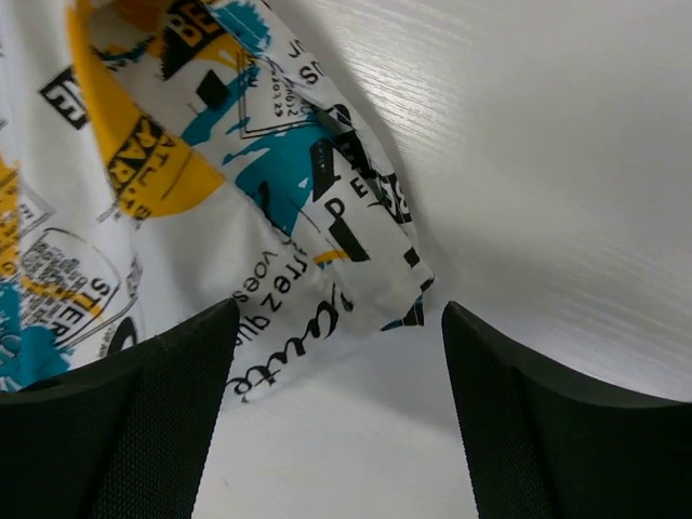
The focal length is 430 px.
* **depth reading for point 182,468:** 4.1in
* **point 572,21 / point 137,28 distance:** 5.4in
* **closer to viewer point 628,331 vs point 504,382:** point 504,382
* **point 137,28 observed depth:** 5.1in
